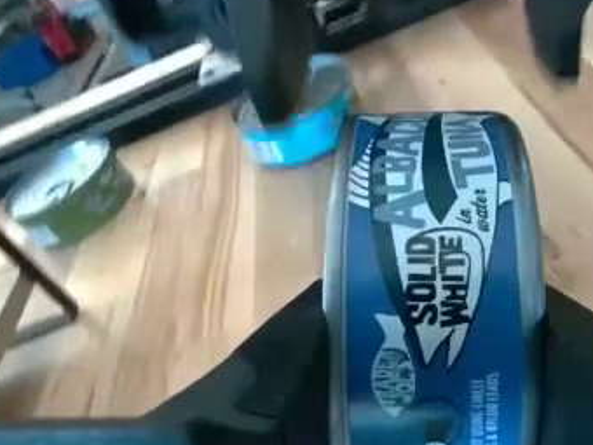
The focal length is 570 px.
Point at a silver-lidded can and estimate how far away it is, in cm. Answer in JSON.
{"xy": [72, 194], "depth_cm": 38.5}
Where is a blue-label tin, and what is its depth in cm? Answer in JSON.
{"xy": [288, 143], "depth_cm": 35.5}
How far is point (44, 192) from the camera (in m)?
0.41
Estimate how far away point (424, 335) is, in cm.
8.6
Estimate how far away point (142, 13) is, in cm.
17.3
